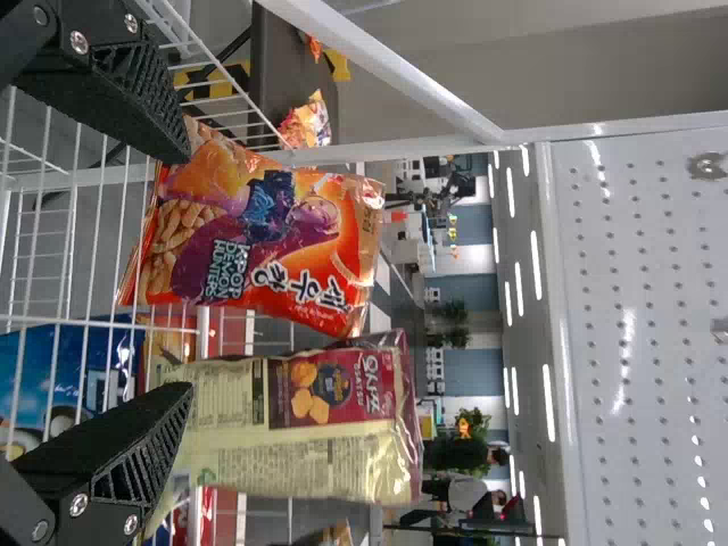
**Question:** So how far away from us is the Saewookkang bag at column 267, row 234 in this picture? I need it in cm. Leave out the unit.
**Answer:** 38.7

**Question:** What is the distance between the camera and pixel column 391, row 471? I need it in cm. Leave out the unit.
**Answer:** 39.0

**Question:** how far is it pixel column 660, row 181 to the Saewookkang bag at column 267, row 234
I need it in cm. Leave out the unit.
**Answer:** 35.1

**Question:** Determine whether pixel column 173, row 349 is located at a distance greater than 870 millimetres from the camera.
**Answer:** No

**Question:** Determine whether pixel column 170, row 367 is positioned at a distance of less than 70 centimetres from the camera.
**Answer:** Yes

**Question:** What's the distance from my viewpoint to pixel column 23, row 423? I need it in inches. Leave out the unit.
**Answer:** 14.9

